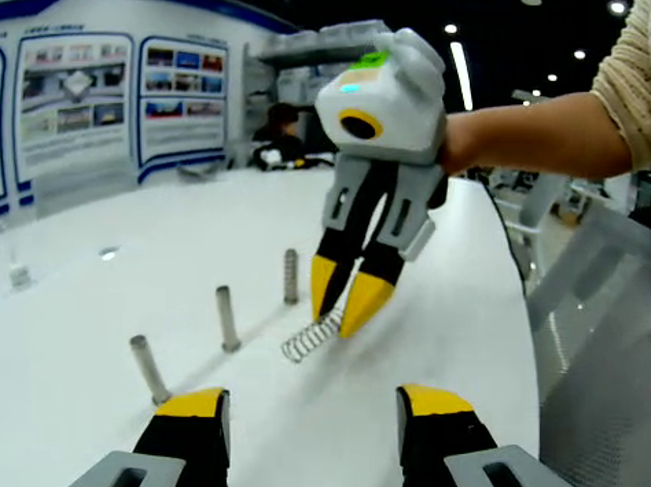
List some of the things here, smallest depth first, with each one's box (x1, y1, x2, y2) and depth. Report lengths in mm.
gray metal rod: [130, 335, 172, 405], 146 mm
gray metal rod: [216, 285, 240, 353], 225 mm
gray metal rod: [284, 248, 299, 306], 296 mm
gray mesh chair: [33, 159, 137, 218], 707 mm
gray mesh chair: [496, 173, 569, 278], 1009 mm
gray mesh chair: [176, 161, 227, 182], 1011 mm

